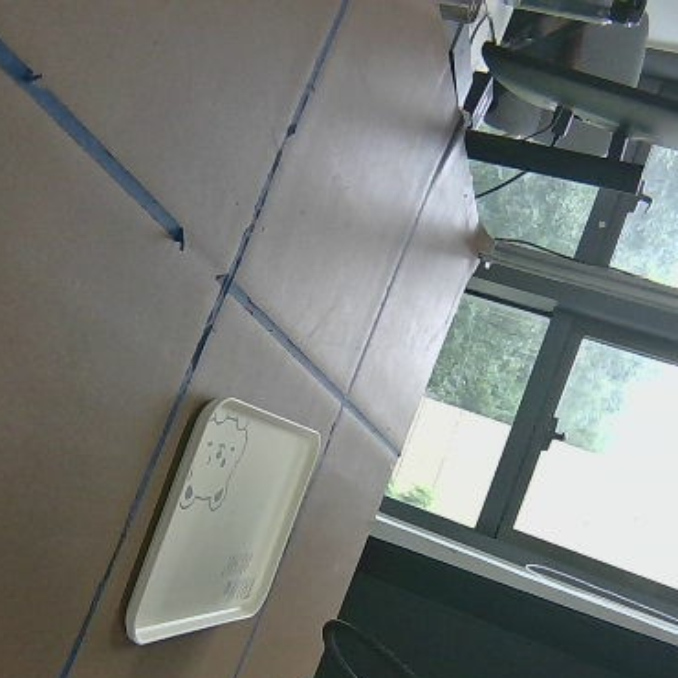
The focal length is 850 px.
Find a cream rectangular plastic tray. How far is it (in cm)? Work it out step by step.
Position in the image: (250, 459)
Opposite edges: (186, 631), (266, 412)
Apparent size = √((266 − 186)² + (631 − 412)²) = 233 px
True size ≈ 22.3 cm
Distance = focal length × true size / apparent size = 850 × 22.3 / 233 = 81.4 cm
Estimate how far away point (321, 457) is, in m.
1.040
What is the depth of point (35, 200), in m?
0.446
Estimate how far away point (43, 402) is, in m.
0.508
